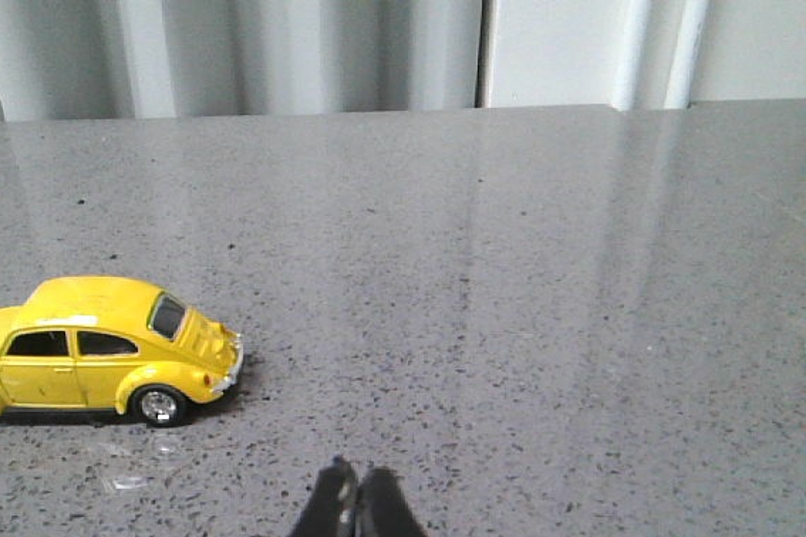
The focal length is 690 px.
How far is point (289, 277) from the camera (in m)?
0.340
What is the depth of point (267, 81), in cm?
62.4
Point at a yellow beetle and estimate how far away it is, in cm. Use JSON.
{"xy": [100, 341], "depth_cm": 23.1}
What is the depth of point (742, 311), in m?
0.307
